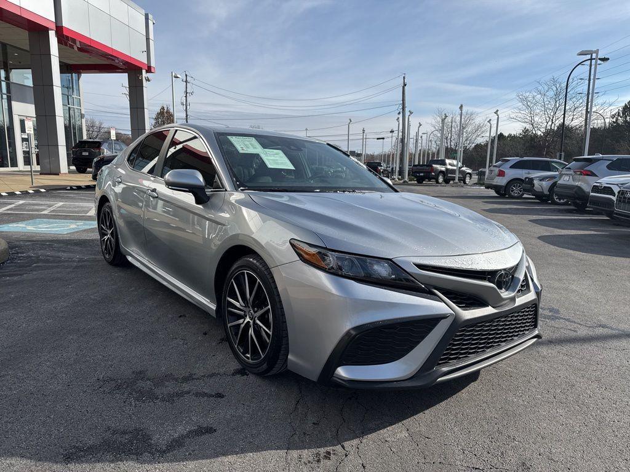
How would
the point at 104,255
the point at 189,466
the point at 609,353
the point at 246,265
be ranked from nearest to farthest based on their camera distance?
1. the point at 189,466
2. the point at 246,265
3. the point at 609,353
4. the point at 104,255

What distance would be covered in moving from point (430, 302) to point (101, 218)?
4.32 m

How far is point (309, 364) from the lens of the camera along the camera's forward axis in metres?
2.28

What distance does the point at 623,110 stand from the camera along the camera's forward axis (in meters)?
57.8

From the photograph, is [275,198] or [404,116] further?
[404,116]

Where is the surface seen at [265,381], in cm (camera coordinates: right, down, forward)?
(-30, 89, 272)

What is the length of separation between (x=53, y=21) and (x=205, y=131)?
18.6 meters

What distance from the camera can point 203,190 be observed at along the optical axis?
3000 millimetres

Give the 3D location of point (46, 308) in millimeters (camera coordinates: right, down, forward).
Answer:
(-2317, 624, 3852)

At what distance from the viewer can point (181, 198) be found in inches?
132

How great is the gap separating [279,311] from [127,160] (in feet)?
10.6

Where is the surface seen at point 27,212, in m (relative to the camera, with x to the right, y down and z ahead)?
(-6.04, -0.48, 9.38)

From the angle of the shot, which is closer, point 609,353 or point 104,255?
point 609,353

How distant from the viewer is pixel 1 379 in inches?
104

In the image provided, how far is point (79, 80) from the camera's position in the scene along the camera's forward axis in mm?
28422

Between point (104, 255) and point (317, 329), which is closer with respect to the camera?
point (317, 329)

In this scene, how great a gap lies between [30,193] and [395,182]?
27770 mm

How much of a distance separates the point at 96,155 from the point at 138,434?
21.0 metres

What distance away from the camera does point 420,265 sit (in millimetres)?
2217

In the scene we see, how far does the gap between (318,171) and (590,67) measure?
110 feet

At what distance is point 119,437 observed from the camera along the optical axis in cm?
217

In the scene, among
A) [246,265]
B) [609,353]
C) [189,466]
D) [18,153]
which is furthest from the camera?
[18,153]

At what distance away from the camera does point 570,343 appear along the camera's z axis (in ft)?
11.3
